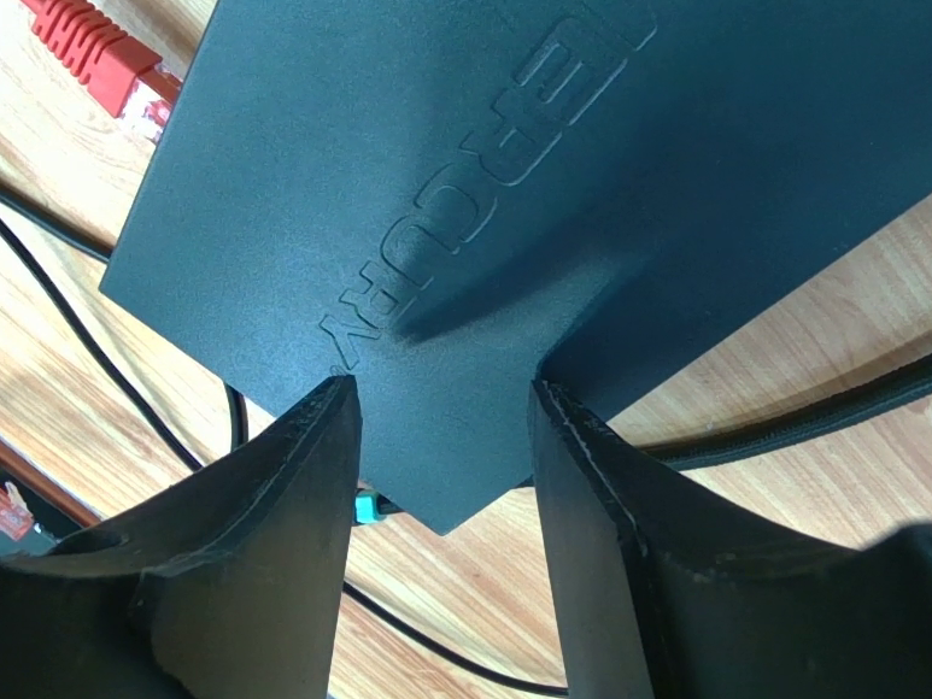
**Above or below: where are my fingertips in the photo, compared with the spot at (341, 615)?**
Above.

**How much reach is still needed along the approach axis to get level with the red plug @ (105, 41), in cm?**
5.1 centimetres.

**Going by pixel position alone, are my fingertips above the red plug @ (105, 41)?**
No.

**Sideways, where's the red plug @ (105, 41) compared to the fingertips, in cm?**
6.7 centimetres left.

